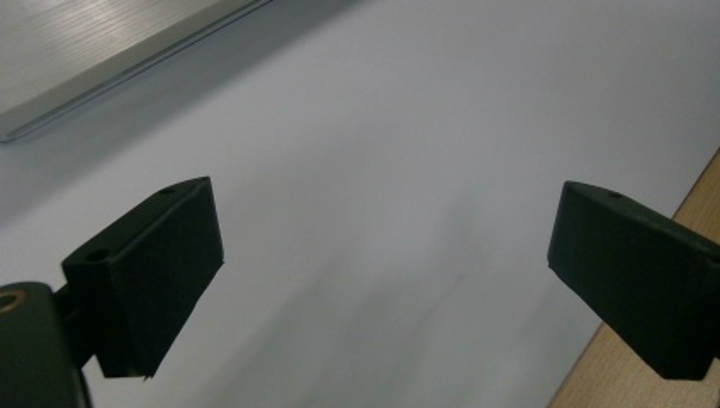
As for the spot at 321,374 and the spot at 78,77, the farther away is the spot at 78,77.
Taking depth into account, the spot at 296,123 and the spot at 321,374 are 114mm apart.
The extra depth of the spot at 586,130 over the spot at 520,223 is 26mm.
